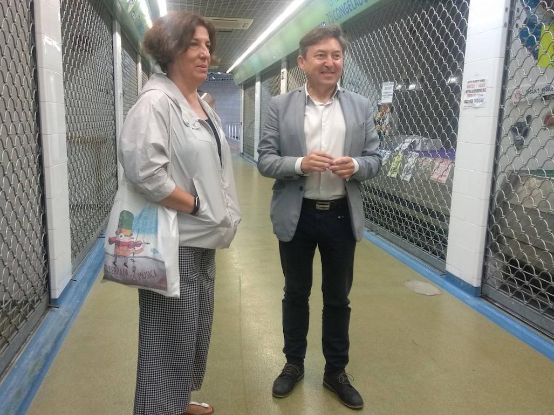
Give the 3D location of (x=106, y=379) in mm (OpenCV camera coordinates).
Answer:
(-772, 777, 2038)

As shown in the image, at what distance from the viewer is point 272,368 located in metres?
2.18

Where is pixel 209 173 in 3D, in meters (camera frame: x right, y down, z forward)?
(-0.22, -0.11, 1.44)

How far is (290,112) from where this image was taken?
1.82m

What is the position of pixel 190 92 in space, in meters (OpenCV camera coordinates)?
(-0.29, -0.39, 1.52)

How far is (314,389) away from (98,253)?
249cm

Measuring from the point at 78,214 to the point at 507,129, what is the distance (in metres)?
3.20

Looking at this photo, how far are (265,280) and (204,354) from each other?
169 centimetres

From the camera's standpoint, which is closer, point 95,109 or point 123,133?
point 123,133

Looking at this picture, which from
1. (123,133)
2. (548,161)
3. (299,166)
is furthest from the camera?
(548,161)

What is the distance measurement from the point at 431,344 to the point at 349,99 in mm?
1438

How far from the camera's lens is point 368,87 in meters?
5.00

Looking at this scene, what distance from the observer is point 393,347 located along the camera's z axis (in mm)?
2410

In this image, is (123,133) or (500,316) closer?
(123,133)

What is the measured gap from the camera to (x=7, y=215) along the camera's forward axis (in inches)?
91.0

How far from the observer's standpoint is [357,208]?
1.80 meters

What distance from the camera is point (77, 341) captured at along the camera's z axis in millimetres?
2379

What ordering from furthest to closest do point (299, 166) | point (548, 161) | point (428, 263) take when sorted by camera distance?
point (428, 263) → point (548, 161) → point (299, 166)

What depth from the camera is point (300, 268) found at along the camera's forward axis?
6.20 ft

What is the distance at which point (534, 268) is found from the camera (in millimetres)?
2641

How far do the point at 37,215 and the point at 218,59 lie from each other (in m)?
1.47

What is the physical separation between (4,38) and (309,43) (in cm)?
142

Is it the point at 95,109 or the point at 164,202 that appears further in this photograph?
the point at 95,109
